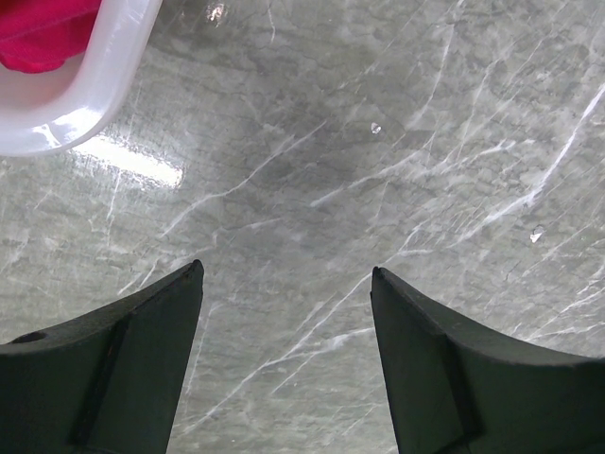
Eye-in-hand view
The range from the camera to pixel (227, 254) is 10.4 inches.
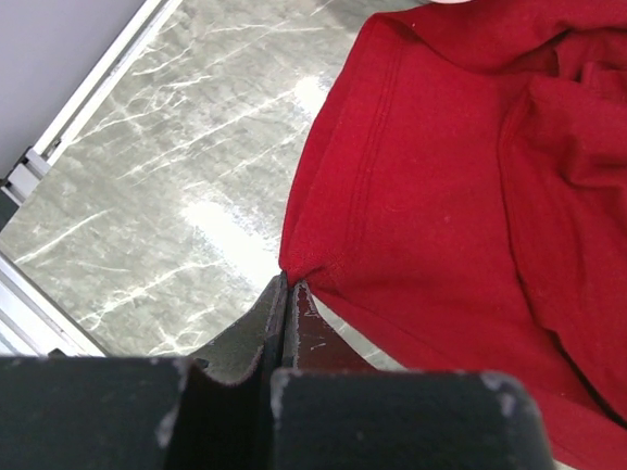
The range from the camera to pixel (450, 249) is 11.8 inches.
